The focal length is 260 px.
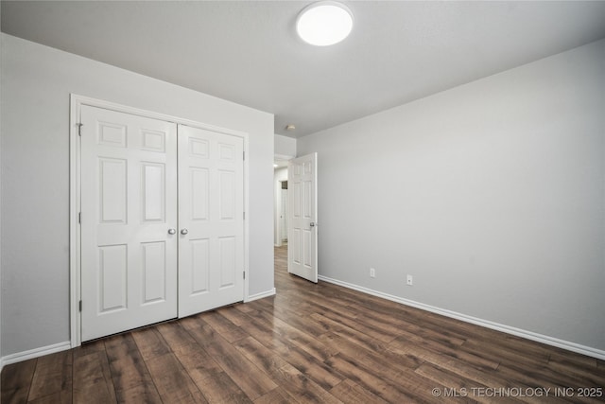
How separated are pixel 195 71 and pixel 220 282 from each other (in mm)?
2330

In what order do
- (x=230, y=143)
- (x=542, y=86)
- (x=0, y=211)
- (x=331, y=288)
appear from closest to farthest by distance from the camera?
(x=0, y=211), (x=542, y=86), (x=230, y=143), (x=331, y=288)

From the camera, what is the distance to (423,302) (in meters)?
3.11

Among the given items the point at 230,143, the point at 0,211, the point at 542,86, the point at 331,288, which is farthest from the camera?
the point at 331,288

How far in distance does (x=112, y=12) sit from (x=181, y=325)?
2715 mm

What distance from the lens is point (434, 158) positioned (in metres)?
3.05

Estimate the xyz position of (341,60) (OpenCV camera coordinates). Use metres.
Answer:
(0.35, -1.28, 2.32)

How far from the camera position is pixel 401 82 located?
275 cm

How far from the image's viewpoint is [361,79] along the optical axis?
2.67m

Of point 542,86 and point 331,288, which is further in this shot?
point 331,288

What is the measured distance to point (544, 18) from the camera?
1821 mm

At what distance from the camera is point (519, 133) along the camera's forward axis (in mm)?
2453

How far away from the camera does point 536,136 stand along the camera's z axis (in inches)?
93.2

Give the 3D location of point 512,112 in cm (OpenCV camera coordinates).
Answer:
(203, -87, 249)

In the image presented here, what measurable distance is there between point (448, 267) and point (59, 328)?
380 cm

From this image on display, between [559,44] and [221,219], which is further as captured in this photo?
[221,219]

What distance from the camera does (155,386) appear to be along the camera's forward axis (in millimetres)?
1754

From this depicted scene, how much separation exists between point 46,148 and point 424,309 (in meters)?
4.09

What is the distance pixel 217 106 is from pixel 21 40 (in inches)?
64.0

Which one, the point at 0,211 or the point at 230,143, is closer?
the point at 0,211

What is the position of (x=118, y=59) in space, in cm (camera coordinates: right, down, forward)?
(-165, -128, 231)

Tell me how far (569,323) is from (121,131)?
14.3ft

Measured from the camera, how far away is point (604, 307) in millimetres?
2051
